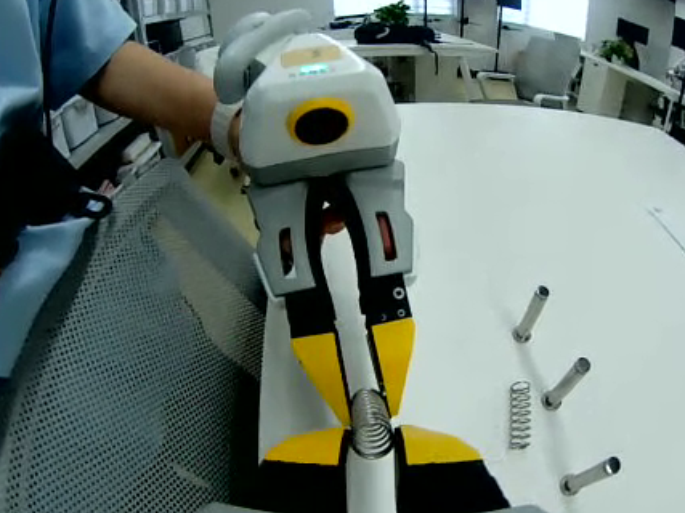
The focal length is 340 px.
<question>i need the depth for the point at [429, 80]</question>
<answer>Close to 2385 millimetres.</answer>
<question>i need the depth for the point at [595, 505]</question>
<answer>Close to 140 millimetres.</answer>
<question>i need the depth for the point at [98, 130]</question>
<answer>Close to 1424 millimetres.</answer>
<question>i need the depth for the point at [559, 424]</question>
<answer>Close to 198 millimetres.</answer>
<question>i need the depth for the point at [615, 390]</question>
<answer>Close to 204 millimetres.</answer>
